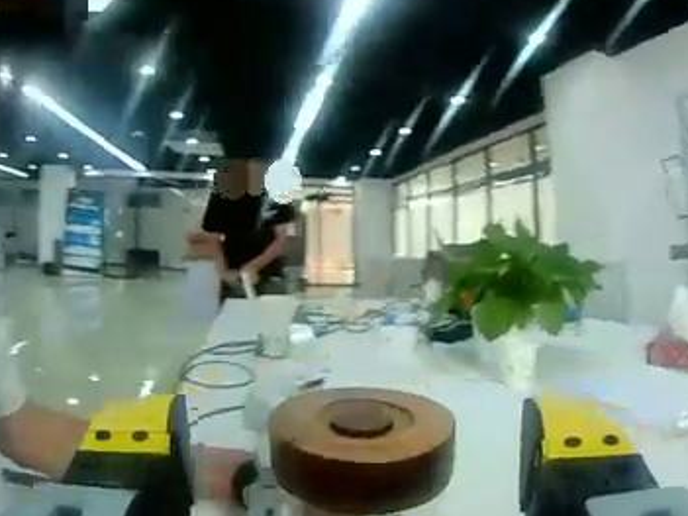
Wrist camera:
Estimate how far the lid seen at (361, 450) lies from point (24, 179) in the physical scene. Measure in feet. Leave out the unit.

22.9

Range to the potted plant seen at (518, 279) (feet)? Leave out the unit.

2.5

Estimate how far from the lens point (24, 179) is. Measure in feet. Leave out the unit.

16.3

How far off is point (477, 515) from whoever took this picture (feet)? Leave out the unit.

1.1

